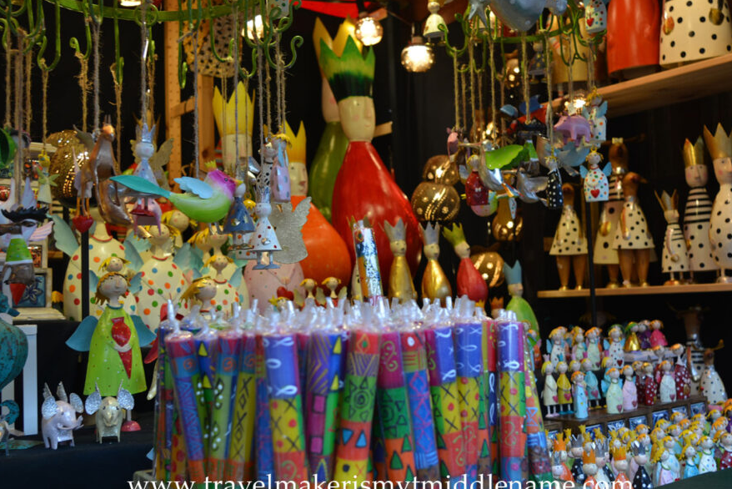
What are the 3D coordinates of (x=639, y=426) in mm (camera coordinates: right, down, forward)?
(658, 439, 1860)

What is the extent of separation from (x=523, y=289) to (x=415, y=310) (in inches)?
91.1

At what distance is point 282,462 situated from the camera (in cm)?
74

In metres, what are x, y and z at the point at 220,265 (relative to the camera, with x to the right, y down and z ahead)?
(-0.49, 0.07, 2.63)

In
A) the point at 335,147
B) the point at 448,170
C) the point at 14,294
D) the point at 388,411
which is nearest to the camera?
the point at 388,411

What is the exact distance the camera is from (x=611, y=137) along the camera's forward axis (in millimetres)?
3165

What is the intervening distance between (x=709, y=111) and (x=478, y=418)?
2431 mm

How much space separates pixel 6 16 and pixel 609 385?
1831 mm

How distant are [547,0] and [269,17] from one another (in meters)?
0.48

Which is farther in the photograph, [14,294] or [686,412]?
[686,412]

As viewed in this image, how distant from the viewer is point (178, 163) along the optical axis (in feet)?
11.2

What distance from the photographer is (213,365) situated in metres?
0.80

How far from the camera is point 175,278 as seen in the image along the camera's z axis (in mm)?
2610

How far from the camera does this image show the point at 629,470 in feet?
5.73

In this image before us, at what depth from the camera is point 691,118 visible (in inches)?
115

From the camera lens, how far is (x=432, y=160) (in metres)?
3.19

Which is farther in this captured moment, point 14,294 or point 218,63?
point 218,63

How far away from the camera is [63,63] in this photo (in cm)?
349

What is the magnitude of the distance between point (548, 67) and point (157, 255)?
1446mm

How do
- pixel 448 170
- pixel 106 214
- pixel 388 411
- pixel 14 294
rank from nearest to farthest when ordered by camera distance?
pixel 388 411 → pixel 106 214 → pixel 14 294 → pixel 448 170

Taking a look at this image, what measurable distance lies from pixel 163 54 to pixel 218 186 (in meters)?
2.74

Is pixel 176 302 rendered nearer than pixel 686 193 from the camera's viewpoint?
Yes

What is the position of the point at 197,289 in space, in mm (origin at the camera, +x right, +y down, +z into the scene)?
(-480, 127, 2211)
